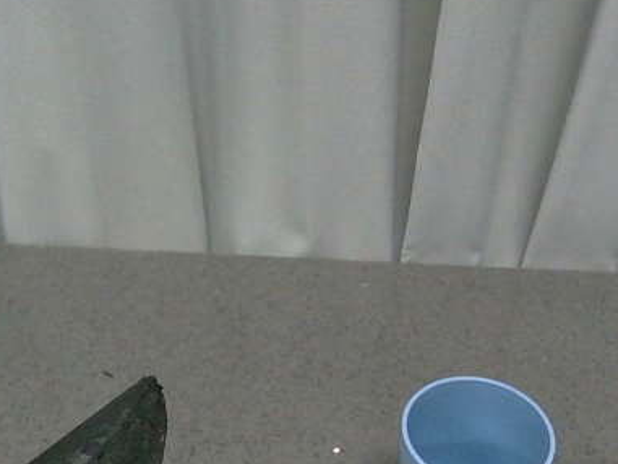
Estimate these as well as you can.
- Tell me how far the end effector's fingertips are from the blue cup. Answer in centimeters.
- Estimated at 30.3 cm.
